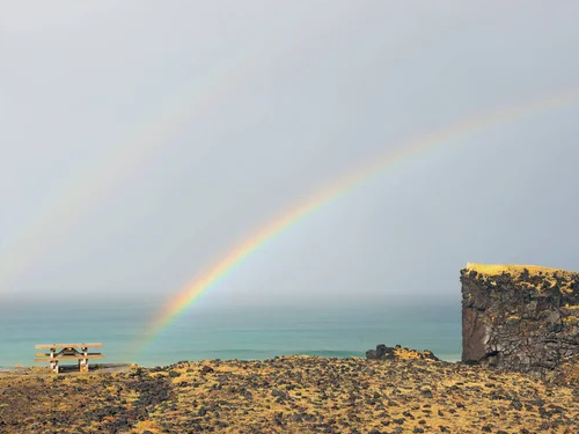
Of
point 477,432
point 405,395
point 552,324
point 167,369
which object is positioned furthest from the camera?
point 552,324

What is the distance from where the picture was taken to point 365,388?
23.9 m

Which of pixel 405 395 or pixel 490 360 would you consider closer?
pixel 405 395

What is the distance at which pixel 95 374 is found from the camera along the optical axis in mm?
26331

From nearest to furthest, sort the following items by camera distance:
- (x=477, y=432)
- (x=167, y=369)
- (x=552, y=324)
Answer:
(x=477, y=432) < (x=167, y=369) < (x=552, y=324)

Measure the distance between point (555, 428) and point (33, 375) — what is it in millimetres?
22063

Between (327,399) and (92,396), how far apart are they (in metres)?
9.42

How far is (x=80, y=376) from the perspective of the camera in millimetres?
25765

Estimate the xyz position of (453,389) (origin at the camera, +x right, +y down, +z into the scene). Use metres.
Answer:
(6.97, 7.35, 24.20)

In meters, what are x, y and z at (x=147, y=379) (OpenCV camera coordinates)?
(-6.48, 7.40, 25.42)

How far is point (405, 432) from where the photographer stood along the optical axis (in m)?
18.6

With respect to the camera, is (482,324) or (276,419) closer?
(276,419)

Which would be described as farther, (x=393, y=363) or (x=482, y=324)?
(x=482, y=324)

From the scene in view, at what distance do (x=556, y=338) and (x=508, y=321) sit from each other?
2.63 metres

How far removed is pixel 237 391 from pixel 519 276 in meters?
19.7

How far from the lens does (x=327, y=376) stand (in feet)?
84.7

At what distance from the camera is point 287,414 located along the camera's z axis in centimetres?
2019

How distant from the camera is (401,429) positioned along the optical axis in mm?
18700

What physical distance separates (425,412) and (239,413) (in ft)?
22.2

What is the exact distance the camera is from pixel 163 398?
22.2 m

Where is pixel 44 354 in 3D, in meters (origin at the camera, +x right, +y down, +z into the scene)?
(-12.70, 7.14, 28.67)

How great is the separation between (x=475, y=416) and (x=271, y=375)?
9.27 meters

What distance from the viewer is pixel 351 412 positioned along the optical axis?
20460 mm
